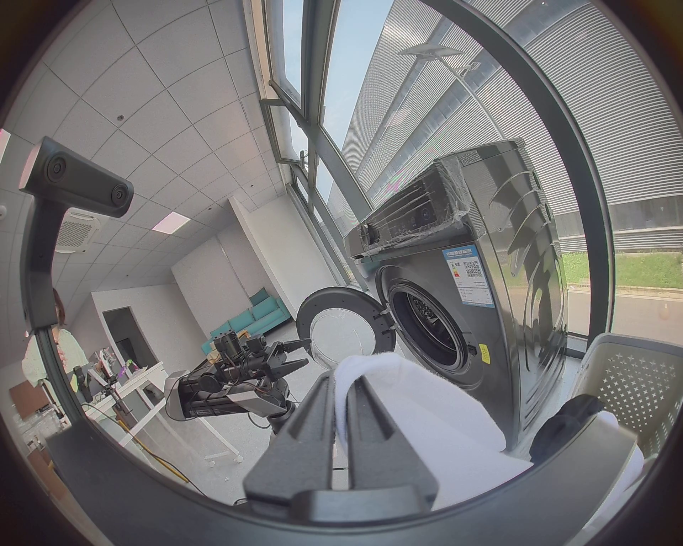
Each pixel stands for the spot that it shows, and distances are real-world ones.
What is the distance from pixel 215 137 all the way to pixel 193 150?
346mm

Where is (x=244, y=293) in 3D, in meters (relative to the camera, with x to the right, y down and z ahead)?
(-2.419, 0.529, 4.372)

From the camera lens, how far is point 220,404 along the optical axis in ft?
1.238

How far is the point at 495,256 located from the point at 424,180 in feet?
0.505

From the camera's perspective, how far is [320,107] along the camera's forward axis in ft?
4.094

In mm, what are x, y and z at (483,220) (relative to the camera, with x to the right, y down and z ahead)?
(204, -74, 216)

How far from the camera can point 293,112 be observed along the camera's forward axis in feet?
4.722

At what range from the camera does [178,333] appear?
3.841 meters

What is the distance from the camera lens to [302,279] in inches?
174.73

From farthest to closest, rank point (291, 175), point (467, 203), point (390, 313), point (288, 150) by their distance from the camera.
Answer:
point (291, 175)
point (288, 150)
point (390, 313)
point (467, 203)

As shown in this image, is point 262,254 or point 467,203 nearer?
point 467,203

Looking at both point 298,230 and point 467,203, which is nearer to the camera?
point 467,203

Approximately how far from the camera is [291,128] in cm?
220.8

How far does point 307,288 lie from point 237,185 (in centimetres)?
274.4

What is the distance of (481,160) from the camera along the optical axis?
0.723 feet

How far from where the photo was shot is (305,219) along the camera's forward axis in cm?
434.0

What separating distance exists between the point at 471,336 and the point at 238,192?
4.161 m

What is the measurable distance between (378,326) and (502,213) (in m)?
0.578

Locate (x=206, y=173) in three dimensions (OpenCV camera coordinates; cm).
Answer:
(-204.9, -152.8, 225.8)

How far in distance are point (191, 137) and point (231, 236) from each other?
3.040 meters

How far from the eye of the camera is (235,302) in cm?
433.4

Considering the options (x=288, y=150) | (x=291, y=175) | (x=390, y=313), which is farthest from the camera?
(x=291, y=175)

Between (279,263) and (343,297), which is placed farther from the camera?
(279,263)
